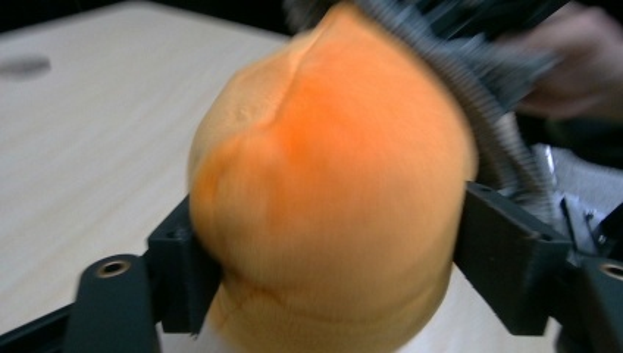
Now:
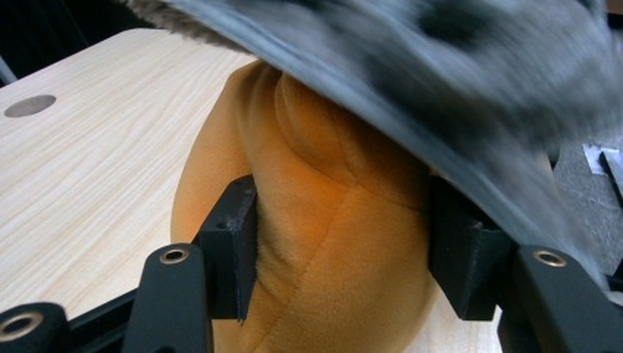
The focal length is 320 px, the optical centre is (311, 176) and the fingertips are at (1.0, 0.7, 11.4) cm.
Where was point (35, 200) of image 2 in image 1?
[23, 172]
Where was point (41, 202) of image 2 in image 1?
[30, 175]
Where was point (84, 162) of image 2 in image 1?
[80, 138]
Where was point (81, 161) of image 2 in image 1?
[76, 135]
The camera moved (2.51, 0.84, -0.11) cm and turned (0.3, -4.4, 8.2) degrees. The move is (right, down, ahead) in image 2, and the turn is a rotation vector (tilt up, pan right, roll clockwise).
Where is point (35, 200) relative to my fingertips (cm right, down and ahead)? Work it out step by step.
In image 1: (23, 172)
Lens distortion: small
Without the rotation = (23, 172) rotated by (-0.3, 4.4, -8.2) degrees = (67, 211)
Parallax in x = 67 - 35 = 32 px
Pixels from centre = 67 - 311 = -244 px
Depth = (focal length · move right - pixels from centre · move ahead) / parallax = (320 · 2.51 - (-244) · (-0.11)) / 32 = (803.2 - 26.84) / 32 = 776.36 / 32 = 24.3 cm
Right of the camera ≈ -21.2 cm
Down from the camera ≈ 1.8 cm
From the fingertips = (right, down, depth) - fingertips = (-21.2, 1.8, 24.3) - (1.0, 0.7, 11.4) = (-22.2, 1.1, 12.9) cm
Between the fingers? no
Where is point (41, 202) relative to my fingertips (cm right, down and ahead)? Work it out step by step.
In image 1: (30, 175)
Lens distortion: small
Without the rotation = (30, 175) rotated by (-0.3, 4.4, -8.2) degrees = (73, 213)
Parallax in x = 73 - 41 = 32 px
Pixels from centre = 73 - 311 = -238 px
Depth = (focal length · move right - pixels from centre · move ahead) / parallax = (320 · 2.51 - (-238) · (-0.11)) / 32 = (803.2 - 26.18) / 32 = 777.02 / 32 = 24.3 cm
Right of the camera ≈ -20.7 cm
Down from the camera ≈ 1.9 cm
From the fingertips = (right, down, depth) - fingertips = (-20.7, 1.9, 24.3) - (1.0, 0.7, 11.4) = (-21.7, 1.2, 12.9) cm
Between the fingers? no
